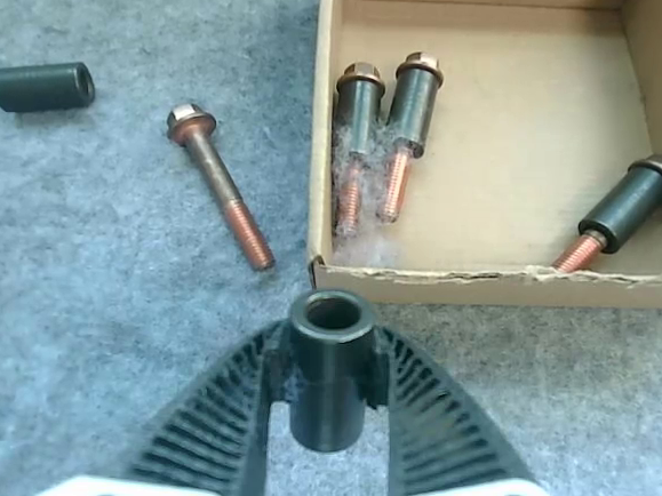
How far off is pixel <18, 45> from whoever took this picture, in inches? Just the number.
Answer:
9
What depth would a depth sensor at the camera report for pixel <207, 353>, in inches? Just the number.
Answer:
8
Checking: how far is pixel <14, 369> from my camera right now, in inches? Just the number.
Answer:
8
